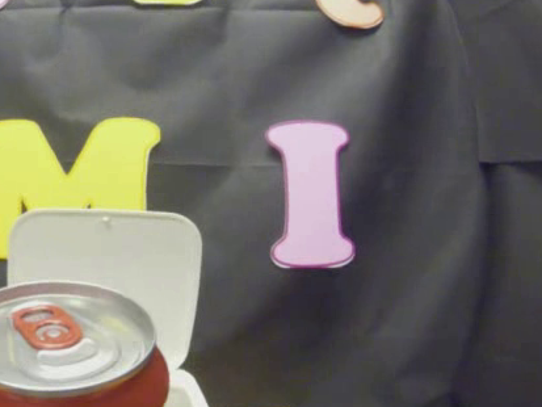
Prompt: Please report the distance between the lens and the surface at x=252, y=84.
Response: 80.4 cm

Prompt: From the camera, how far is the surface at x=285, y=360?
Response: 80.6 cm

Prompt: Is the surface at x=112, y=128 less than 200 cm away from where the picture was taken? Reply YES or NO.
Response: YES

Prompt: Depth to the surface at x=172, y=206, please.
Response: 74.6 cm

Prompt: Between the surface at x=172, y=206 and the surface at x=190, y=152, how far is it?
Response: 11.7 cm

